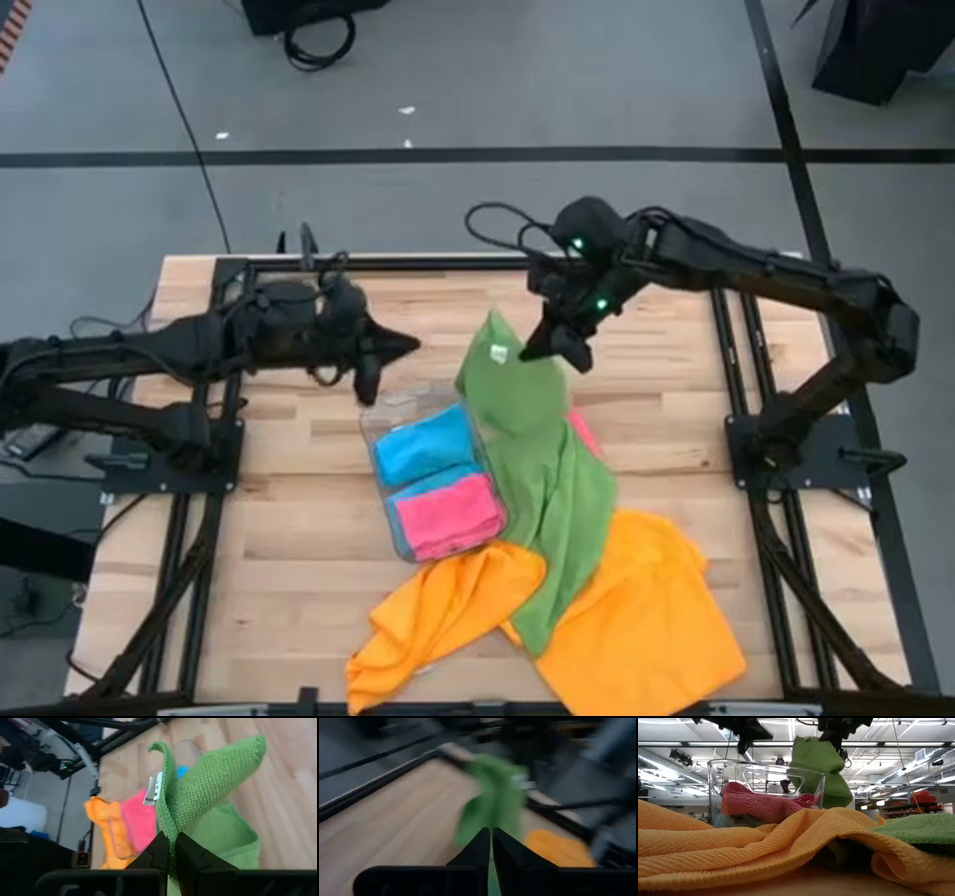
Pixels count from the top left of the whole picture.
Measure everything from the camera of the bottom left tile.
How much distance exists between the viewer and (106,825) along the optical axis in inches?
19.44

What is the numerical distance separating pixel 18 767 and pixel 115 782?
4.045 m

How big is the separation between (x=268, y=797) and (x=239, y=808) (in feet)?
0.182

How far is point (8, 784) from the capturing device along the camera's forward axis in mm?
3421

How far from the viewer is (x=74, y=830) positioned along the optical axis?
80.15 inches

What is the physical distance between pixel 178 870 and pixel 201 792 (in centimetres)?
5.6

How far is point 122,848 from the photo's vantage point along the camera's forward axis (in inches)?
17.05

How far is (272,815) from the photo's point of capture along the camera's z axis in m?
0.298

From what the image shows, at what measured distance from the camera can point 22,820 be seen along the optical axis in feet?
7.548

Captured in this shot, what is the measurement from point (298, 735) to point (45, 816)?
3.093 m

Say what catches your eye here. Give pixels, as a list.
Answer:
- white label (152, 790)

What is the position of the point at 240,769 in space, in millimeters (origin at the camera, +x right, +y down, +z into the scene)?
(64, -29, 122)

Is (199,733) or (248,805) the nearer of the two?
(248,805)

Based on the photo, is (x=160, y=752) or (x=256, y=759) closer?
(x=256, y=759)

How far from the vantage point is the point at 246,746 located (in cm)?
12.6

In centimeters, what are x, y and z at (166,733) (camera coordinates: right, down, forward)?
(3.2, -24.2, 51.8)

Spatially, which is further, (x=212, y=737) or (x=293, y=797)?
(x=212, y=737)

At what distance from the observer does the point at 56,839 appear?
2199mm
